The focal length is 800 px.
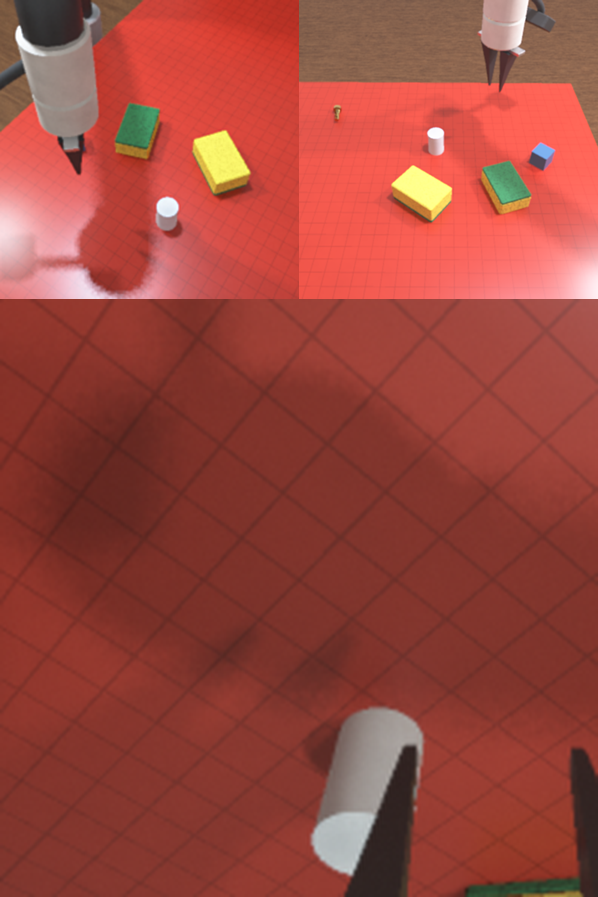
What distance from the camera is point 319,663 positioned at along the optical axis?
29.0 cm

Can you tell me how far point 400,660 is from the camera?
28.1 centimetres

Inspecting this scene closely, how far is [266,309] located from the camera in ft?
0.730

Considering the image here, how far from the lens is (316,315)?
8.67 inches

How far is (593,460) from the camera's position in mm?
223

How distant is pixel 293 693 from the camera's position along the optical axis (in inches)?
11.83

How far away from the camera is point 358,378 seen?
227 millimetres

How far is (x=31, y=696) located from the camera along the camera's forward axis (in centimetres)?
32.9
